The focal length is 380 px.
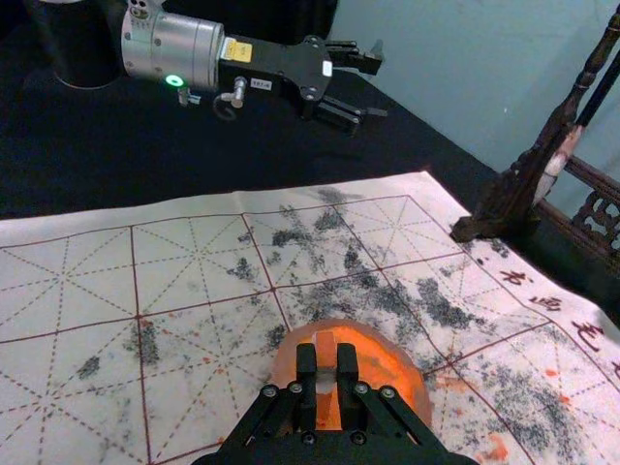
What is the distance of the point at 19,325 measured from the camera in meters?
0.25

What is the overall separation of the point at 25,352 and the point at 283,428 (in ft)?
0.67

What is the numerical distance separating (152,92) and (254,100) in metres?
0.15

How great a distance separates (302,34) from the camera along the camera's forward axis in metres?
0.86

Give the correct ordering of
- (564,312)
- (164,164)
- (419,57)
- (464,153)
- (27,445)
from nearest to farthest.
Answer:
(27,445) → (564,312) → (164,164) → (464,153) → (419,57)

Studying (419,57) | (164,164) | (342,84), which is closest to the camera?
(164,164)

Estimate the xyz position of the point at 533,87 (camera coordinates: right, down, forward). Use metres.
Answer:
(0.273, -0.175, 0.457)

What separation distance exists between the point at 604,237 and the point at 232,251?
30.0 centimetres

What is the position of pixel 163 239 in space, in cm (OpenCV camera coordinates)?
(-12.4, 0.6, 32.7)

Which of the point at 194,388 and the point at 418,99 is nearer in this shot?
the point at 194,388

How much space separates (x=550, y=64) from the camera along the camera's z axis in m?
0.43

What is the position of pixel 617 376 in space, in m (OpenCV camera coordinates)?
(0.221, 0.103, 0.270)

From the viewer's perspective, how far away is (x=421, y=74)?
0.63 m

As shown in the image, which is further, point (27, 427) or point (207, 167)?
point (207, 167)

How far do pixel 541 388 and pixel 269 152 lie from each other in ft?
1.20

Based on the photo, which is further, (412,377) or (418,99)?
(418,99)

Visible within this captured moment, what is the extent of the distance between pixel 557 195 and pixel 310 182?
287mm

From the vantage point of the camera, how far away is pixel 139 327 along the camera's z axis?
25.8 centimetres

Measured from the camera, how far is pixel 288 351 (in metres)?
0.24

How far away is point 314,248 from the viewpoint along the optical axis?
0.35 m

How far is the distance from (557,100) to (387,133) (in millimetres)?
218

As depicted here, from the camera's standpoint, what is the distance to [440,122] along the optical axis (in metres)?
0.60

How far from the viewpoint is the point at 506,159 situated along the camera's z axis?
1.648 feet
